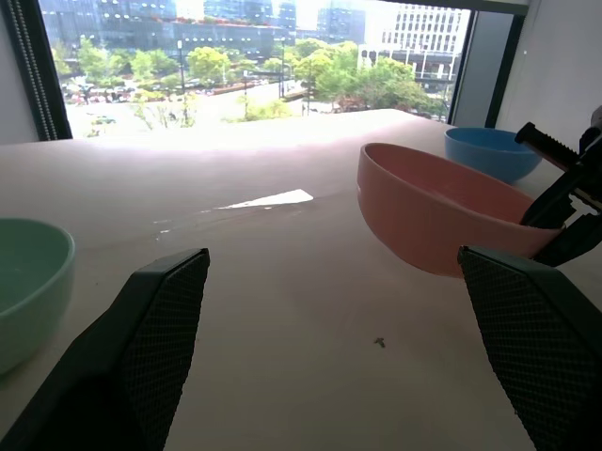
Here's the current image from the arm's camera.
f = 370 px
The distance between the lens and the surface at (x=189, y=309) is 8.7 cm.
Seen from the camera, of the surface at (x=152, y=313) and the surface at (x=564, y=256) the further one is the surface at (x=564, y=256).
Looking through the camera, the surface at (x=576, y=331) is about 6.1 cm away.
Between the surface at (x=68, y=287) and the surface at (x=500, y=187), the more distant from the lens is the surface at (x=500, y=187).
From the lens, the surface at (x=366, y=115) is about 82.8 cm away.
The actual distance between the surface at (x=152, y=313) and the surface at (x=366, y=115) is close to 82.0 cm.
